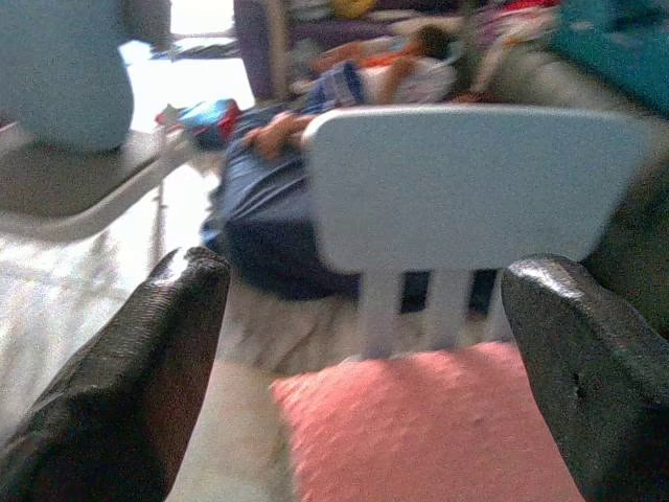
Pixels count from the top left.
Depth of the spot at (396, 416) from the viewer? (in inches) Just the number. 16.9
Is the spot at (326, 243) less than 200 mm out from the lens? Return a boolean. false
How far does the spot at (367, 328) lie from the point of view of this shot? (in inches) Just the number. 20.0
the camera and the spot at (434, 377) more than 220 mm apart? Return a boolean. true
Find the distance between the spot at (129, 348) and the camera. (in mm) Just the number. 62
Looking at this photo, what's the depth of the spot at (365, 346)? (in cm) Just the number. 51.6
